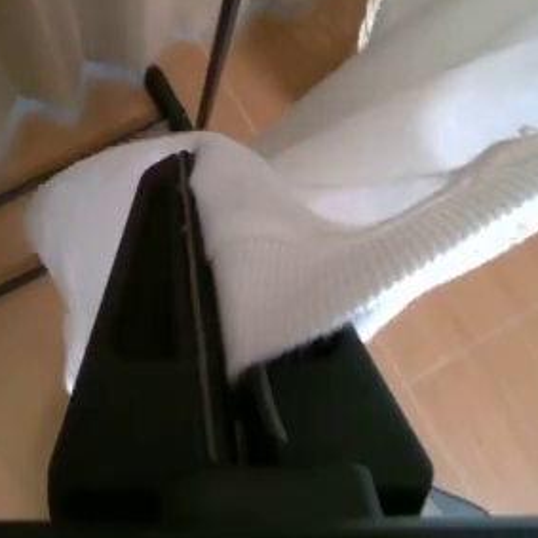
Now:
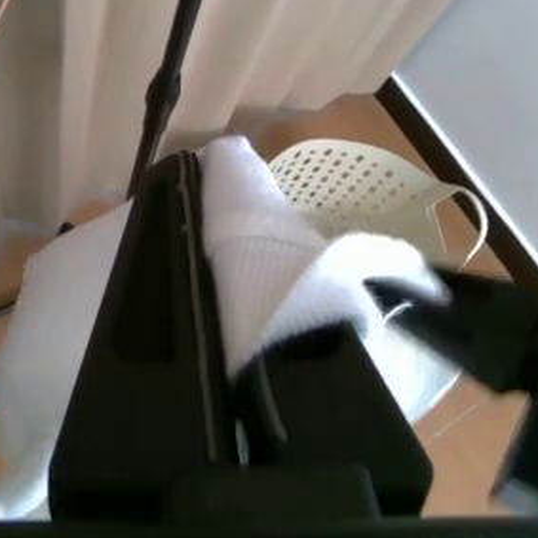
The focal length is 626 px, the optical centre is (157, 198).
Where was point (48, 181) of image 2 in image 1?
[132, 11]
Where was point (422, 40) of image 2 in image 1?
out of view
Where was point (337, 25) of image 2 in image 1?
out of view
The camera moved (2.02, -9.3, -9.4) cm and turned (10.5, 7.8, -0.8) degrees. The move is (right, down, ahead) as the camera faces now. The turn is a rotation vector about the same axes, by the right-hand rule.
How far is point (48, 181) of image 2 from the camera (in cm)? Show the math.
Same point in image 1: (132, 11)
Lens distortion: small
Without the rotation = (132, 11) rotated by (-10.5, -7.8, 0.8) degrees = (50, 128)
Shift in y = 128 − 181 = -53 px
Pixels from centre = 128 − 198 = -70 px
Depth = (focal length × move down − pixels from centre × move ahead) ÷ shift = (626 × (-9.3) − (-70) × (-9.4)) ÷ (-53) = (-5821.8 − 658) ÷ (-53) = -6479.8 ÷ (-53) = 122.3 cm
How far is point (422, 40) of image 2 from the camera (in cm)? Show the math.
Same point in image 1: out of view, so can't triangulate
Depth ≈ 156.5 cm
